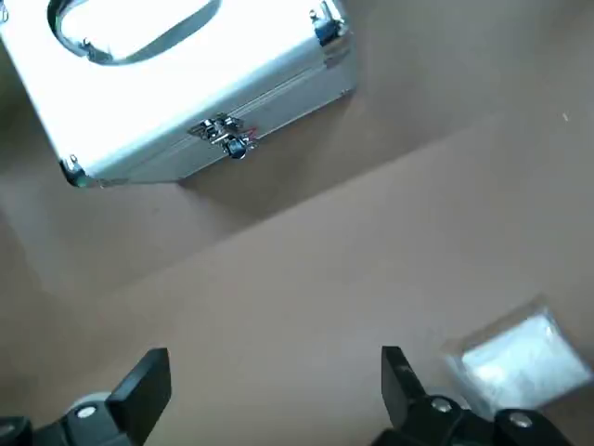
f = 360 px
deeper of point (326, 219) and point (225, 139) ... point (326, 219)
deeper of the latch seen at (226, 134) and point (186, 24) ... the latch seen at (226, 134)
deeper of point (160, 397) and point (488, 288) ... point (488, 288)
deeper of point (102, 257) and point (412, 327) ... point (102, 257)
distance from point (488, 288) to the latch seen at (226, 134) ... 30.6 cm
